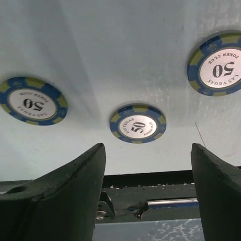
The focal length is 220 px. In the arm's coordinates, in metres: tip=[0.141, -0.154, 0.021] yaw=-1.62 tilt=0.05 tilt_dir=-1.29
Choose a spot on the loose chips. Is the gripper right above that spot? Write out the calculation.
Loose chips: pixel (138, 123)
Where the gripper would land: (146, 131)
Offset right in the image ~ -0.005 m
Offset up in the image ~ 0.009 m
Image right, in the arm's axes = (cos(yaw), sin(yaw)) = (cos(-1.62), sin(-1.62)) = (-0.049, -0.999)
Image up, in the arm's axes = (-sin(yaw), cos(yaw)) = (0.999, -0.049)
Move = offset right * image right + offset up * image up = -0.005 * (-0.049, -0.999) + 0.009 * (0.999, -0.049) = (0.009, 0.005) m
Goal = tip + move = (0.141, -0.154) + (0.009, 0.005) = (0.150, -0.149) m
Length of the move = sqrt(0.009**2 + 0.005**2) = 0.010 m
Lined up (within 0.02 m)? 0.010 < 0.02, so yes
